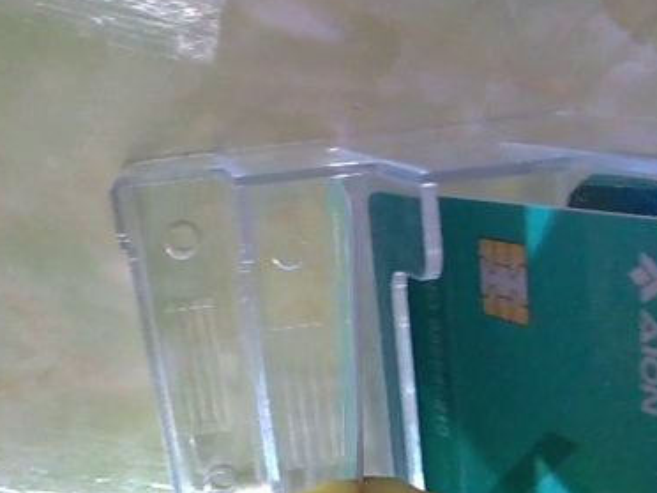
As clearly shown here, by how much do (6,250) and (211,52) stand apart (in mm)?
65

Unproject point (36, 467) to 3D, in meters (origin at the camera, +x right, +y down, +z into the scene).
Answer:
(-0.072, 0.054, 0.171)

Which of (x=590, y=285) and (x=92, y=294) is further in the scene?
(x=92, y=294)

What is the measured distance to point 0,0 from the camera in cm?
14.6

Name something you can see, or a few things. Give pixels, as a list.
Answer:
- credit cards [555, 403]
- clear plastic tray [239, 350]

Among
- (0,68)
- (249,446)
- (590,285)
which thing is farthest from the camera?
(249,446)

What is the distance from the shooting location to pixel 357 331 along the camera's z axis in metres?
0.156

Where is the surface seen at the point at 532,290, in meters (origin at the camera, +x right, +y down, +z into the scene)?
(0.028, 0.006, 0.095)

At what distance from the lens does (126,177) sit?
0.156 metres

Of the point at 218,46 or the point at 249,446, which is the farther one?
the point at 249,446

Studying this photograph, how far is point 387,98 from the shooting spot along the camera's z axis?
0.155 meters

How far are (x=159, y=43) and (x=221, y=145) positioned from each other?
1.00 inches

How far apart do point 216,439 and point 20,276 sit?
0.198 feet

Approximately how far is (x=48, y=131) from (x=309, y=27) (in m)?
0.062

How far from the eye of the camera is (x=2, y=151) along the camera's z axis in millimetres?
154

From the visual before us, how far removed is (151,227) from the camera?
0.520ft

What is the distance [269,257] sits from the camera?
16.0 centimetres

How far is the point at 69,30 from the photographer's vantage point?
0.487ft
